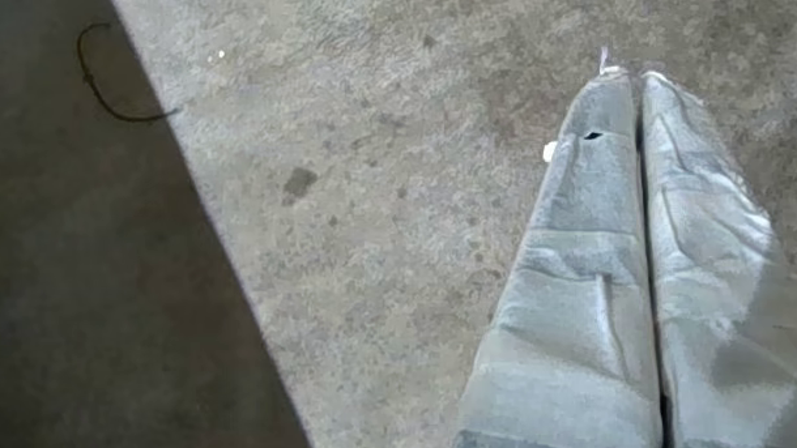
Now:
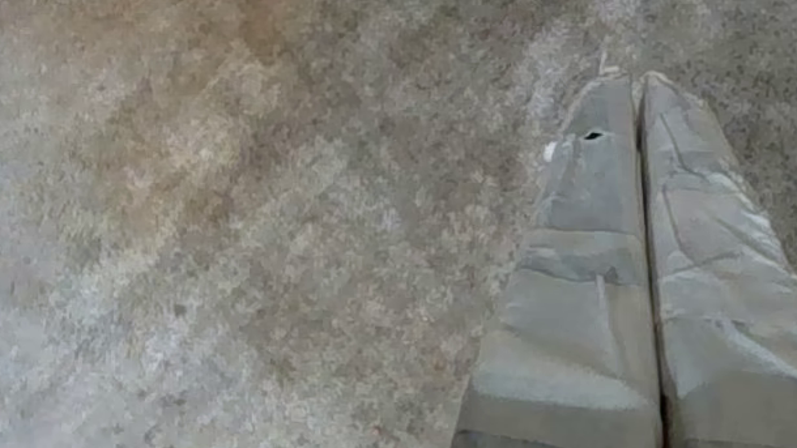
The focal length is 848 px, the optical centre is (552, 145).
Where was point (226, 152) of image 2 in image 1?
out of view
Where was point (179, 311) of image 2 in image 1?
[428, 42]
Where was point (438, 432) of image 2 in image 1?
hidden
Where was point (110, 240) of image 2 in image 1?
out of view
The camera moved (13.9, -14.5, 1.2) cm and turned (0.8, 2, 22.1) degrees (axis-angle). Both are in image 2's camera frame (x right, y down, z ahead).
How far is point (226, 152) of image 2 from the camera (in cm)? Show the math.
Match in image 1: out of view, so can't triangulate
Depth ≈ 62.9 cm
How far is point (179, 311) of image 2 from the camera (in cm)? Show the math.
Match in image 1: (428, 42)
Lens distortion: small
Without the rotation = (428, 42) rotated by (-0.8, -2, -22.1) degrees = (371, 113)
Shift in y = 113 - 311 = -198 px
Pixels from centre = 113 - 145 = -32 px
Depth = (focal length * move down - pixels from centre * move ahead) / shift = (848 * (-14.5) - (-32) * 1.2) / (-198) = (-12296 - (-38.4)) / (-198) = -12257.6 / (-198) = 61.9 cm
